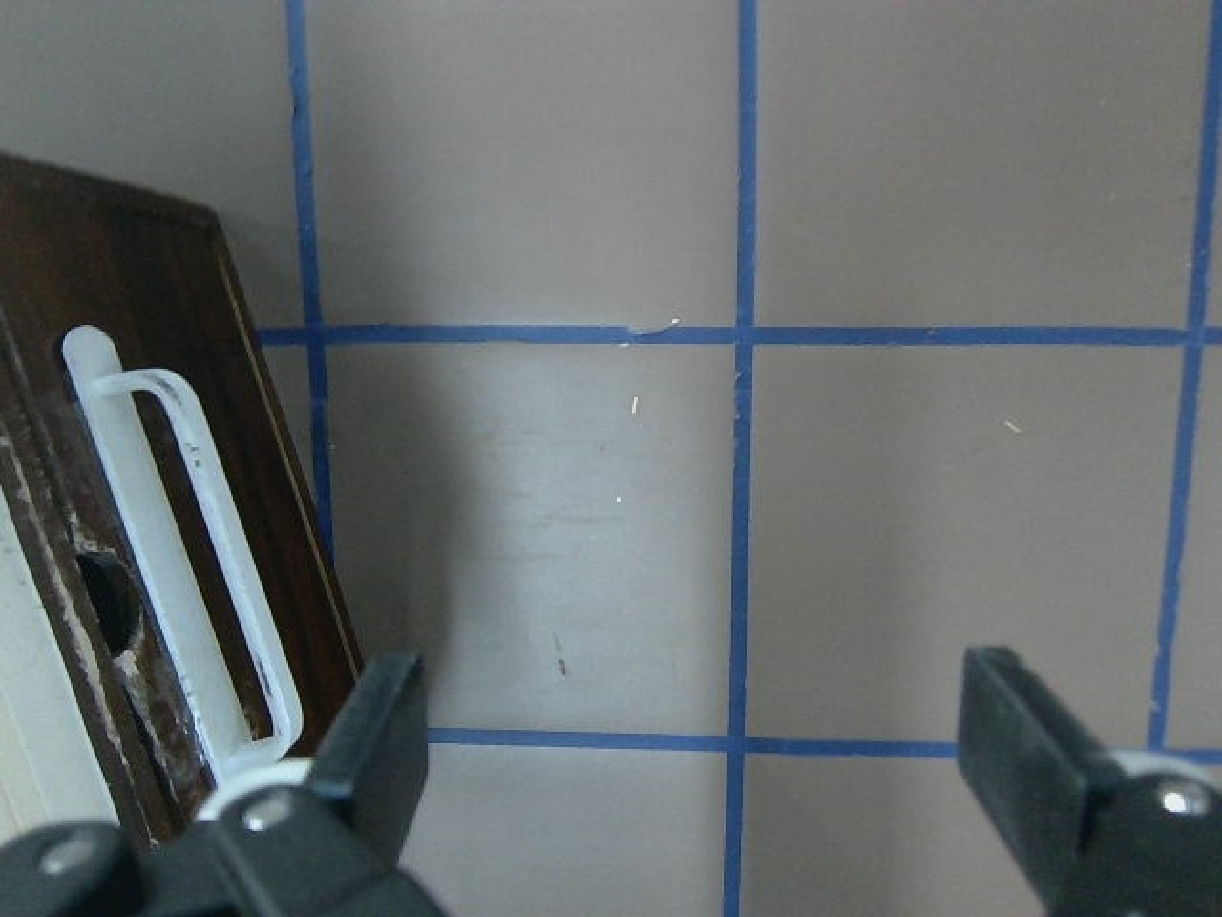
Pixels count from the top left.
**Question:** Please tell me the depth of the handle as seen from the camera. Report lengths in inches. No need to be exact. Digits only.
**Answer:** 13

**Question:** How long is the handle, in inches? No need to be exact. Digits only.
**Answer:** 6

